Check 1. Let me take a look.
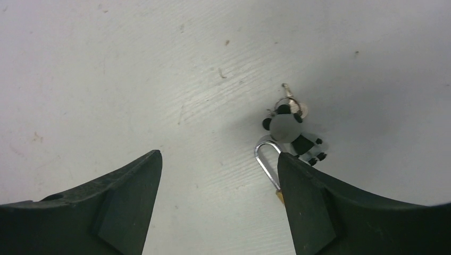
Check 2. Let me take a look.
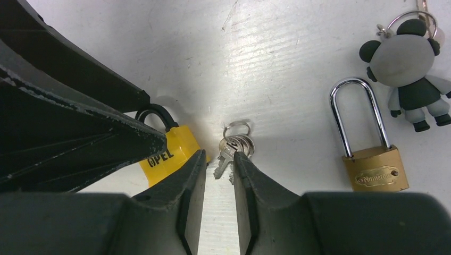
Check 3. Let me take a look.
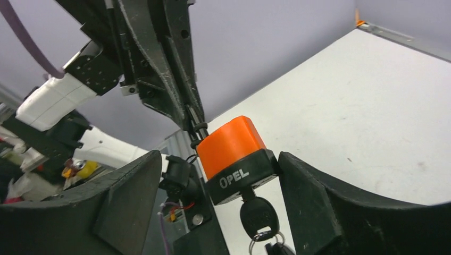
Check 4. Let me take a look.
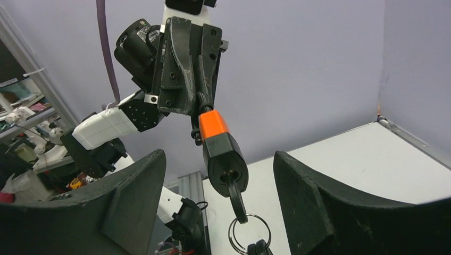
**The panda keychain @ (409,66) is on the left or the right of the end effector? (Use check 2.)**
Right.

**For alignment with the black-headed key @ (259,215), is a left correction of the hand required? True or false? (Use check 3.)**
False.

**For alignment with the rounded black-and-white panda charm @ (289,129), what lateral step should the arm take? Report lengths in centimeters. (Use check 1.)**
5.7 centimeters to the right.

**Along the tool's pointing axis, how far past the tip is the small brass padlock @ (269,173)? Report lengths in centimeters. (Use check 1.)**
About 2.5 centimeters.

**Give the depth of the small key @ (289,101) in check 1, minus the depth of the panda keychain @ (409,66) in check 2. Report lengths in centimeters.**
8.7 centimeters.

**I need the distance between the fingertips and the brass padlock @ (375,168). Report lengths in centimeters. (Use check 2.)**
About 9.4 centimeters.

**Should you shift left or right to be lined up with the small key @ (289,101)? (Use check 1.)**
Right.

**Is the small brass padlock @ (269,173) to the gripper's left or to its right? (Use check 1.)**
Right.

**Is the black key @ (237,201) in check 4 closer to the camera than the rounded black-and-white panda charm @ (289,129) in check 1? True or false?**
True.

